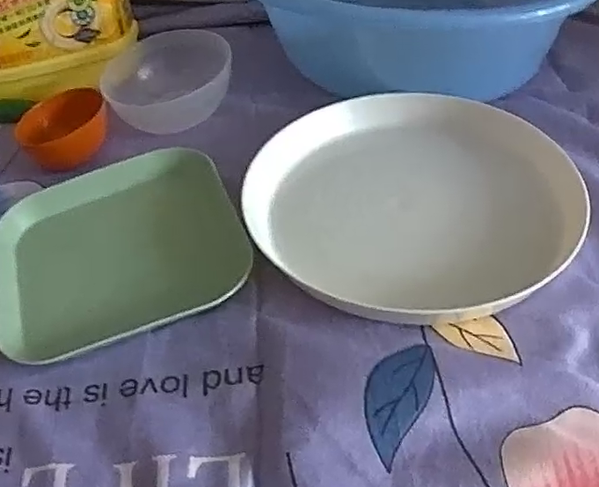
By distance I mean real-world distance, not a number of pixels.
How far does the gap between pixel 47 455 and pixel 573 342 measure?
25.1cm

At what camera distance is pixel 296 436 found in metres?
0.26

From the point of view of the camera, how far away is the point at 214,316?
0.32 m

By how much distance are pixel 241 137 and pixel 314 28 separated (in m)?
0.09

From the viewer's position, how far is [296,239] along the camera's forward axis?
35.4 centimetres

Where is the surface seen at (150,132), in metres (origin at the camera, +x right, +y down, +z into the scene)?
(-0.103, -0.079, 0.446)

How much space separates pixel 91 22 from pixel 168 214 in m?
0.20

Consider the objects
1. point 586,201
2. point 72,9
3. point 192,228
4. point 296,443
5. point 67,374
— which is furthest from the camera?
point 72,9

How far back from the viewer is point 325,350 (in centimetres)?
29.5

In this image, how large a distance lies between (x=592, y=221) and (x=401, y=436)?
180 millimetres

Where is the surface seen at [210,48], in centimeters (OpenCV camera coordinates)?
(-6.4, -14.1, 45.4)

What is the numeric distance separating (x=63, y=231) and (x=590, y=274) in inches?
11.94

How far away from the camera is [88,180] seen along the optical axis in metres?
0.40

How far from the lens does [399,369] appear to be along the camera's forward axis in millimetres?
282

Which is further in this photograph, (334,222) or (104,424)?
(334,222)

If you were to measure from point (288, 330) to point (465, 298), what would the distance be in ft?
0.29

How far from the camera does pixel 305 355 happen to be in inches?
11.55

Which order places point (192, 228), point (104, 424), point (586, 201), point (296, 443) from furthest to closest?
point (192, 228) → point (586, 201) → point (104, 424) → point (296, 443)

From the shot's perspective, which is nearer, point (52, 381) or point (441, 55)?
point (52, 381)

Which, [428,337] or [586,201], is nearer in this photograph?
[428,337]

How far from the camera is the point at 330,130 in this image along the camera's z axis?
1.354 feet

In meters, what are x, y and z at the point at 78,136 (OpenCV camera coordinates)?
(-0.141, -0.073, 0.403)

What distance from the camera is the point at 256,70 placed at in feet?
1.62
